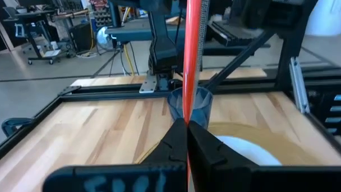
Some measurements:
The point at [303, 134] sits 39.1 cm from the camera.
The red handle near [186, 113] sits 10.2 cm from the camera.
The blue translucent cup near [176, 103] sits 36.6 cm from the camera.
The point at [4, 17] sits 407.7 cm from the camera.
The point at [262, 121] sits 44.1 cm from the camera.
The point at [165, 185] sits 3.6 cm from the camera.
